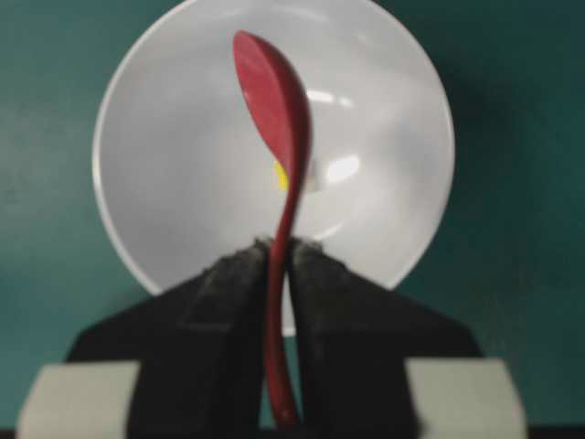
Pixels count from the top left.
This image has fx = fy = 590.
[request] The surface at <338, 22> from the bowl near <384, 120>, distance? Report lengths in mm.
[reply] 48 millimetres
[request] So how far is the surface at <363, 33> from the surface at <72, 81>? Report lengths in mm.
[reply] 168 millimetres
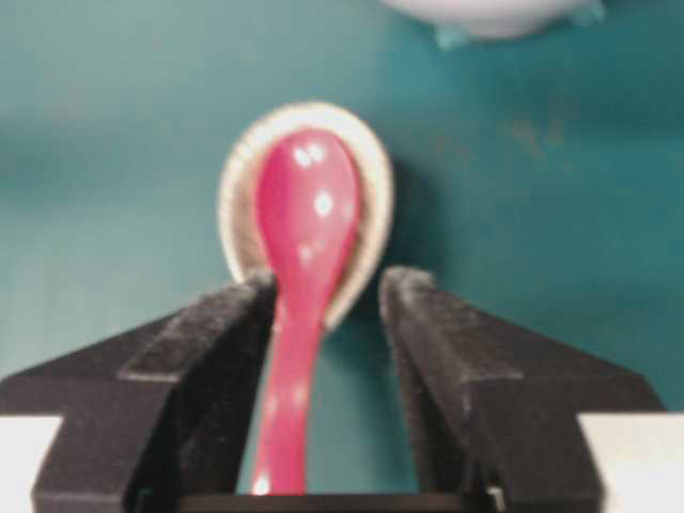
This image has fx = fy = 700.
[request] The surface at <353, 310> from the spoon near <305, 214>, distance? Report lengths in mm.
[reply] 39 millimetres
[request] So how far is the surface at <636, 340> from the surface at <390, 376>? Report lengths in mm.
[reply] 80 millimetres
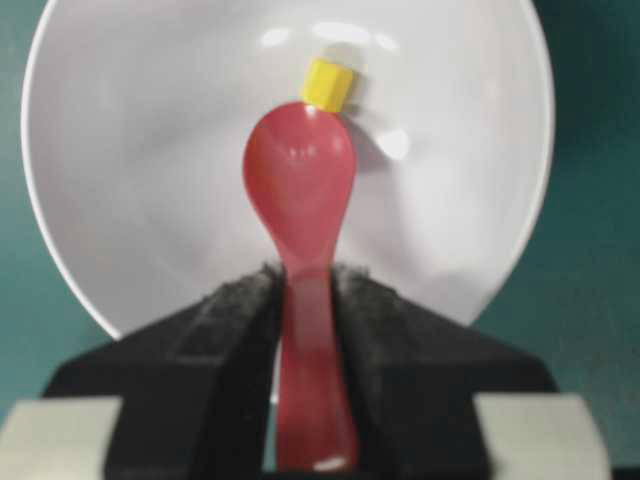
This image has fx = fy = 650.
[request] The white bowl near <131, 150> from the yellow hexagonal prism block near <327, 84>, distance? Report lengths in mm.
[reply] 69 millimetres
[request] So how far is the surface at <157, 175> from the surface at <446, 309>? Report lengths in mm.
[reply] 110 millimetres
